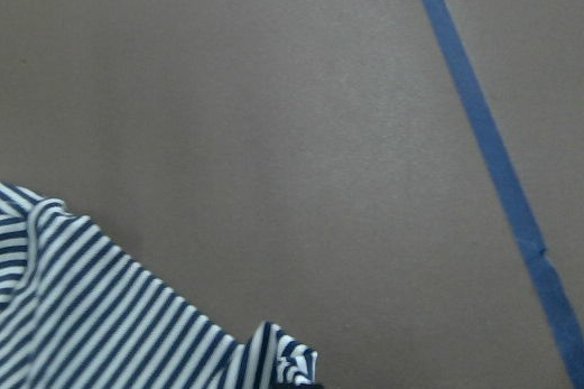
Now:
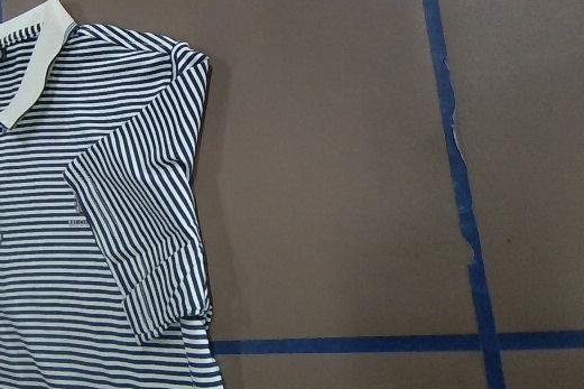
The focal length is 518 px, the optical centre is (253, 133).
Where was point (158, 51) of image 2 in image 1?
[6, 213]
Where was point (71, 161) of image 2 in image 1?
out of view
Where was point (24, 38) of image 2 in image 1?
out of view
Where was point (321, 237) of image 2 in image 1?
out of view
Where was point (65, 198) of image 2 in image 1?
out of view
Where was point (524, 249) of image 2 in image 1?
out of view
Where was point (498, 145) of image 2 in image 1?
out of view
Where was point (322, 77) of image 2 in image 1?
[313, 270]
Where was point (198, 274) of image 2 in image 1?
out of view
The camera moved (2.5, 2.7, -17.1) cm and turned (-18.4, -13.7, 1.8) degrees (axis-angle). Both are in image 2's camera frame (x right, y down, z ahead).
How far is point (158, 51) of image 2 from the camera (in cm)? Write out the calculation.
Match in image 1: (6, 213)
Lens distortion: small
With the camera's turn undone = (6, 213) rotated by (18.4, 13.7, -1.8) degrees = (145, 50)
Parallax in x = 145 − 158 = -13 px
Pixels from centre = 145 − 253 = -108 px
Depth = (focal length × move right − pixels from centre × move ahead) / parallax = (518 × 2.5 − (-108) × (-17.1)) / (-13) = (1295 − 1846.8) / (-13) = -551.8 / (-13) = 42.4 cm
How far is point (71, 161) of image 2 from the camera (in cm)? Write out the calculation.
Match in image 1: out of view, so can't triangulate
Depth ≈ 45.0 cm
